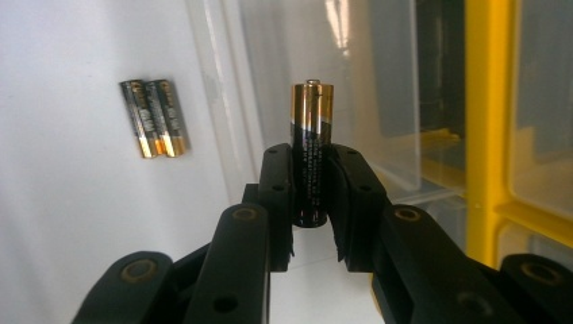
| camera-nearest of the smooth black-and-gold battery at x=311, y=142 and point x=170, y=23 | the smooth black-and-gold battery at x=311, y=142 |
| which nearer point x=515, y=114 or point x=75, y=31 | point x=515, y=114 |
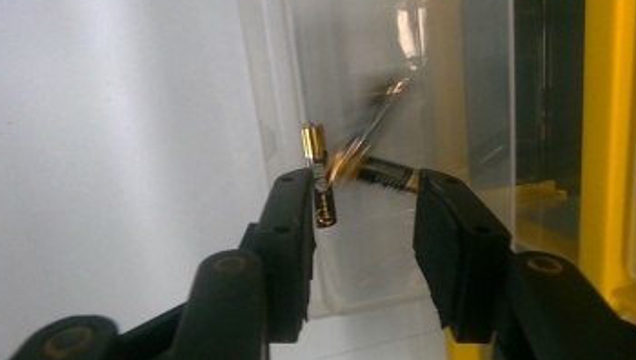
| camera-nearest of point x=633, y=22 and point x=433, y=44 | point x=633, y=22 |
